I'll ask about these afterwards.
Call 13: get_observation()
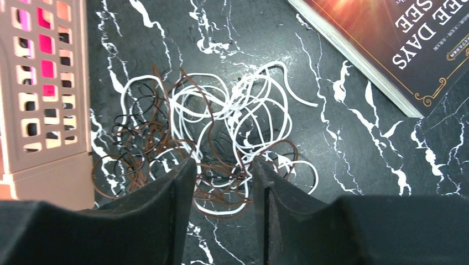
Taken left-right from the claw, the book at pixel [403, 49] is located 158 mm to the right.
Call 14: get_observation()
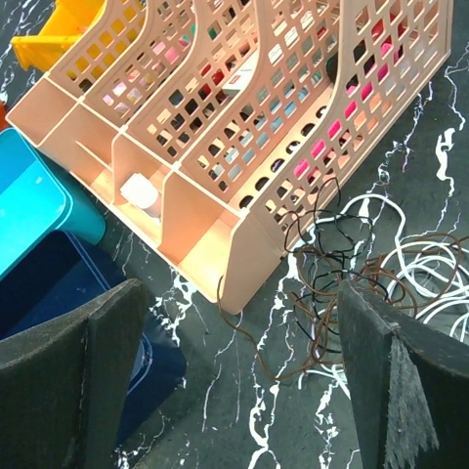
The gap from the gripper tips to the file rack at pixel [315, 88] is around 320 mm.
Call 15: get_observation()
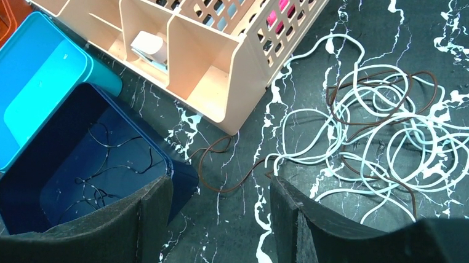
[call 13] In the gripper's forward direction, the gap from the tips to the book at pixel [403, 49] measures 106 mm.
